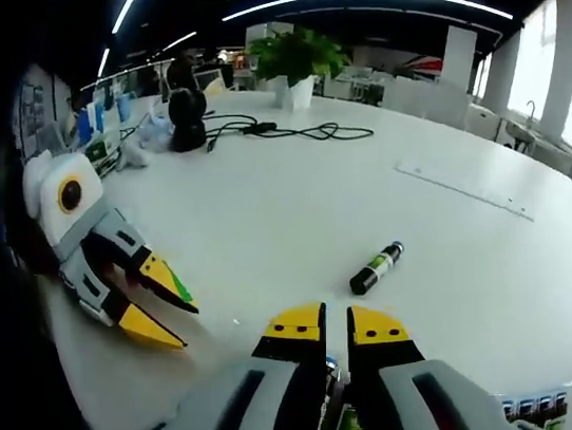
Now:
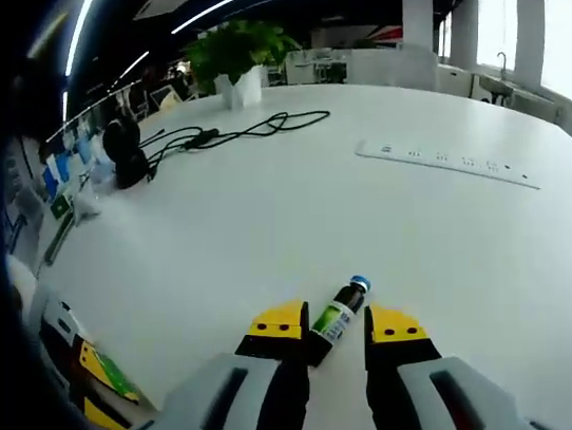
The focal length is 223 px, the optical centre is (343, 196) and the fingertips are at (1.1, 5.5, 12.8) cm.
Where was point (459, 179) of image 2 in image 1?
[474, 204]
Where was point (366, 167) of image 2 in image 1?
[400, 182]
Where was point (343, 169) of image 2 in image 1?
[380, 181]
